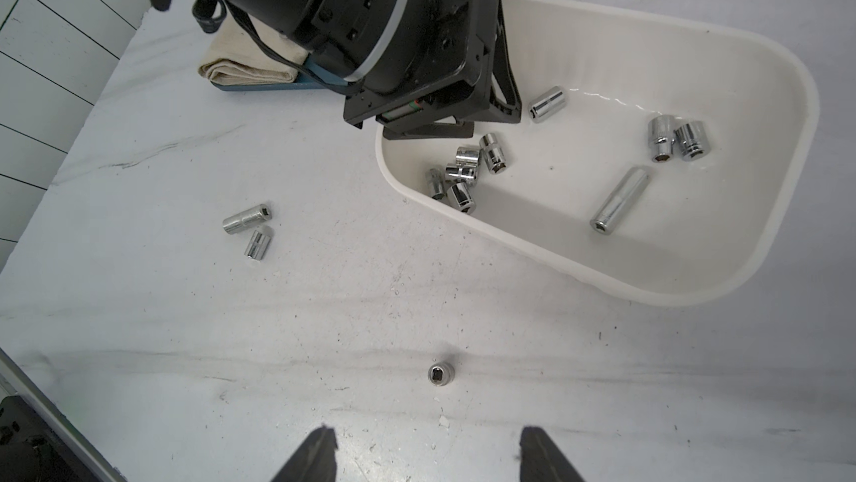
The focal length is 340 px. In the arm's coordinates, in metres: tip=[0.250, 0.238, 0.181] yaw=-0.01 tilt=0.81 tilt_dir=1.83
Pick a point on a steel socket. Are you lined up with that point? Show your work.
Steel socket: at (491, 149)
Where the gripper would land if lowered straight down: (491, 399)
Offset right in the picture: about 0.011 m
Offset up in the picture: about 0.187 m
Picture right, in the arm's axes = (cos(yaw), sin(yaw)) = (cos(-0.01), sin(-0.01)) = (1.000, -0.010)
Picture up, in the arm's axes = (-sin(yaw), cos(yaw)) = (0.010, 1.000)
Move = offset right * picture right + offset up * picture up = 0.011 * (1.000, -0.010) + 0.187 * (0.010, 1.000) = (0.013, 0.187) m
Target = tip + move = (0.250, 0.238) + (0.013, 0.187) = (0.263, 0.425) m
Distance to move = sqrt(0.013^2 + 0.187^2) = 0.187 m
Lined up (within 0.02 m)? 0.187 >= 0.02, so no
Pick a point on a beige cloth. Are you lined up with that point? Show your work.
Beige cloth: at (236, 64)
Where the gripper would land if lowered straight down: (491, 399)
Offset right in the picture: about -0.269 m
Offset up in the picture: about 0.328 m
Picture right, in the arm's axes = (cos(yaw), sin(yaw)) = (cos(-0.01), sin(-0.01)) = (1.000, -0.010)
Picture up, in the arm's axes = (-sin(yaw), cos(yaw)) = (0.010, 1.000)
Move = offset right * picture right + offset up * picture up = -0.269 * (1.000, -0.010) + 0.328 * (0.010, 1.000) = (-0.266, 0.331) m
Target = tip + move = (0.250, 0.238) + (-0.266, 0.331) = (-0.016, 0.569) m
Distance to move = sqrt((-0.266)^2 + 0.331^2) = 0.425 m
Lined up (within 0.02 m)? 0.425 >= 0.02, so no
